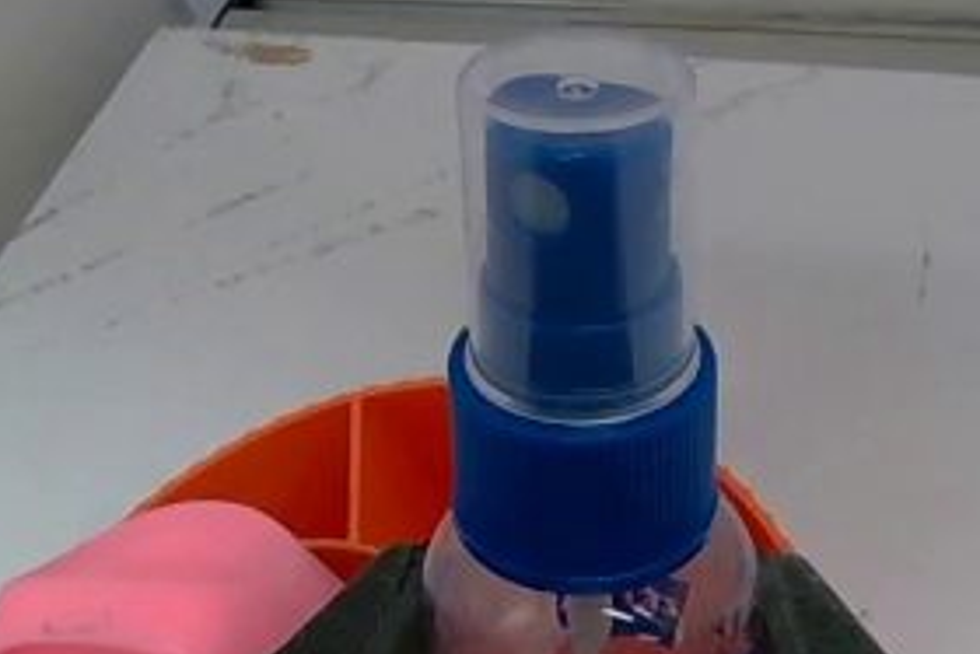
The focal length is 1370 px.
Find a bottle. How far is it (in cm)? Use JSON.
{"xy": [589, 575], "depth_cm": 11.3}
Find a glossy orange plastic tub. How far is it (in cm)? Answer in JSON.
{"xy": [355, 470], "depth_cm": 22.7}
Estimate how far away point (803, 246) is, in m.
0.350
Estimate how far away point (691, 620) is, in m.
0.121
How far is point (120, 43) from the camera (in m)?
0.509
